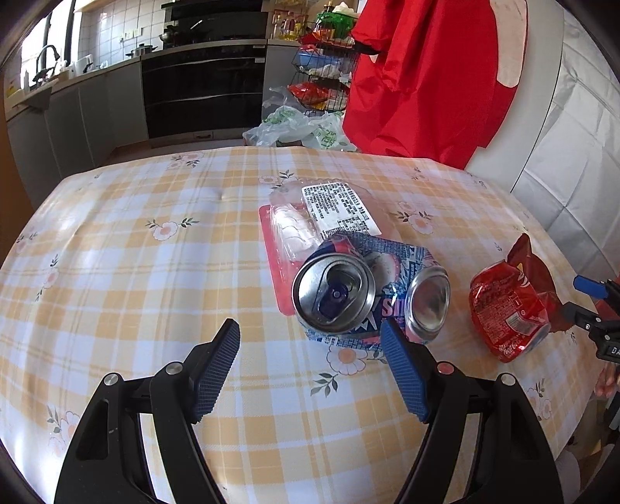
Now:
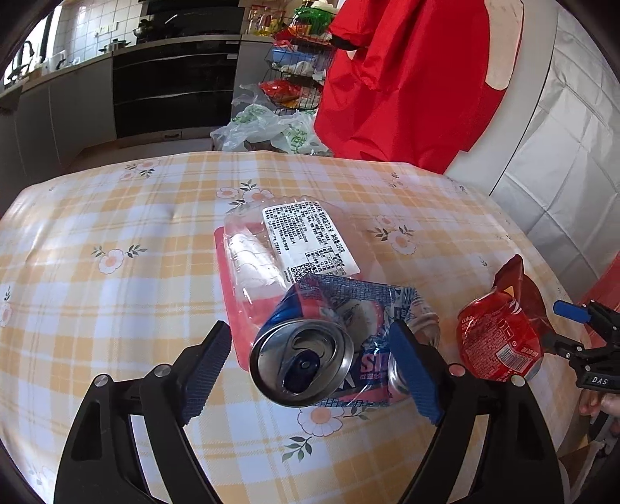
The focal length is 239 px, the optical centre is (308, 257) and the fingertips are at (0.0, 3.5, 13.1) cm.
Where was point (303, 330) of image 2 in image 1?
[335, 265]
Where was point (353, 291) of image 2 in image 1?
[376, 246]
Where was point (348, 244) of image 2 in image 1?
[372, 215]
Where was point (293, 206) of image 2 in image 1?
[327, 186]
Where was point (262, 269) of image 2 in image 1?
[301, 231]
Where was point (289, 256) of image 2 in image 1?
[324, 222]
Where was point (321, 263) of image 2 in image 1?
[350, 227]
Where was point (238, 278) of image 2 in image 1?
[282, 237]
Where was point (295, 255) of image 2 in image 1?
[329, 221]
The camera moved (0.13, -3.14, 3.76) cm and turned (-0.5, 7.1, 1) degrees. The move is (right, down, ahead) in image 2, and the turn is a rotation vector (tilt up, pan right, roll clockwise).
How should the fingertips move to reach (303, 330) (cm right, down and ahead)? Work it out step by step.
In image 1: (335, 265)
Lens distortion: small
Corrected for the turn = (335, 265) rotated by (0.5, -7.1, -1) degrees = (305, 263)
Parallax in y = 263 − 330 = -67 px
Pixels from centre = 263 − 257 = 6 px
Depth = (focal length × move down − pixels from centre × move ahead) ÷ parallax = (239 × (-3.14) − 6 × 3.76) ÷ (-67) = (-750.46 − 22.56) ÷ (-67) = -773.02 ÷ (-67) = 11.5 cm
Right of the camera = (x − centre x) × depth ÷ focal length = (303 − 308) × 11.5 ÷ 239 = -0.2 cm
Down from the camera = (y − centre y) × depth ÷ focal length = (330 − 257) × 11.5 ÷ 239 = 3.5 cm
Offset = (right, down, depth) − fingertips = (-0.2, 3.5, 11.5) − (0.0, 3.5, 13.1) = (-0.2, 0.0, -1.6) cm
If I closed now, would that point be between the fingertips? yes
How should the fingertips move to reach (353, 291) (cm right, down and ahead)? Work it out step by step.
In image 1: (376, 246)
Lens distortion: small
Corrected for the turn = (376, 246) rotated by (0.5, -7.1, -1) degrees = (345, 243)
Parallax in y = 243 − 291 = -48 px
Pixels from centre = 243 − 257 = -14 px
Depth = (focal length × move down − pixels from centre × move ahead) ÷ parallax = (239 × (-3.14) − (-14) × 3.76) ÷ (-48) = (-750.46 − (-52.64)) ÷ (-48) = -697.82 ÷ (-48) = 14.5 cm
Right of the camera = (x − centre x) × depth ÷ focal length = (353 − 308) × 14.5 ÷ 239 = 2.7 cm
Down from the camera = (y − centre y) × depth ÷ focal length = (291 − 257) × 14.5 ÷ 239 = 2.1 cm
Offset = (right, down, depth) − fingertips = (2.7, 2.1, 14.5) − (0.0, 3.5, 13.1) = (2.7, -1.4, 1.4) cm
If I closed now, would that point be between the fingertips? no
